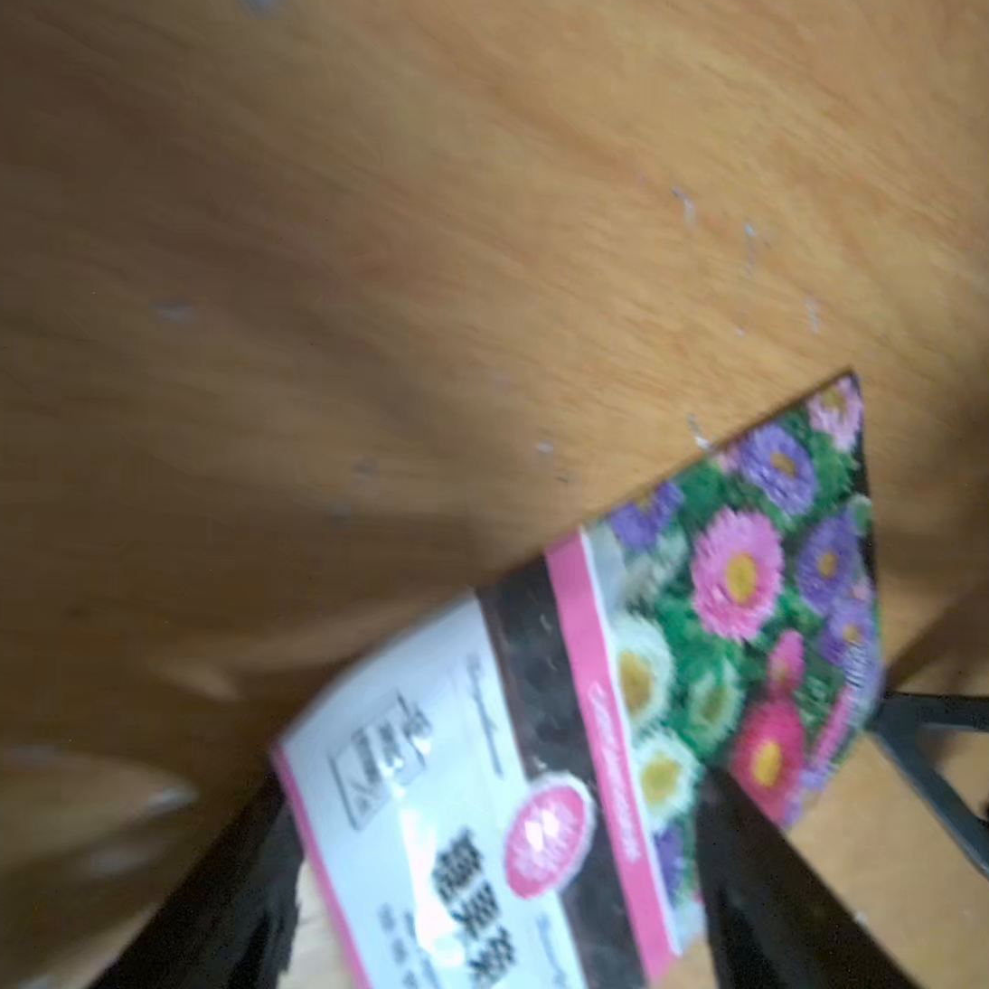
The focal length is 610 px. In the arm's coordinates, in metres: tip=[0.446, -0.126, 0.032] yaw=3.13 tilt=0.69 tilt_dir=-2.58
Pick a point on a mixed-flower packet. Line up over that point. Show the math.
Mixed-flower packet: pixel (494, 768)
Spot straight below the gripper: (431, 741)
Offset right in the image ≈ 0.013 m
Offset up in the image ≈ -0.010 m
Image right, in the arm's axes = (cos(yaw), sin(yaw)) = (cos(3.13), sin(3.13)) = (-1.000, 0.012)
Image up, in the arm's axes = (-sin(yaw), cos(yaw)) = (-0.012, -1.000)
Move = offset right · image right + offset up · image up = 0.013 · (-1.000, 0.012) + (-0.010) · (-0.012, -1.000) = (-0.013, 0.010) m
New position = tip + move = (0.446, -0.126) + (-0.013, 0.010) = (0.433, -0.116) m
Distance to move = √((-0.013)² + 0.010²) = 0.016 m
Lined up already (within 0.02 m)? 0.016 < 0.02, so yes
